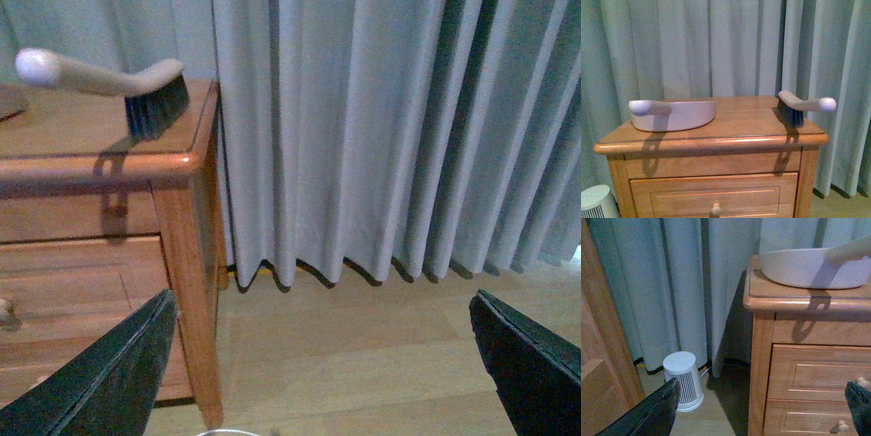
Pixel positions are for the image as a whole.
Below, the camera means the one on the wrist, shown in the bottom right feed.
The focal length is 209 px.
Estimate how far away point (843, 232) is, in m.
0.547
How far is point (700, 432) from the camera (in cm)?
68.9
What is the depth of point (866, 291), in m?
0.363
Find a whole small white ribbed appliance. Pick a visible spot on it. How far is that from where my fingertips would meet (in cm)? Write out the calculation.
Where the fingertips would meet: at (762, 387), depth ≈ 10.2 cm
Whole small white ribbed appliance: at (684, 381), depth ≈ 71.7 cm
Forward = object depth - fingertip depth = 71.7 - 10.2 = 61.5 cm
Right of the fingertips ≈ -21.4 cm
Down from the fingertips ≈ 10.9 cm
Total distance = sqrt(forward^2 + right^2 + down^2) = sqrt(61.5^2 + (-21.4)^2 + 10.9^2) = 66.0 cm
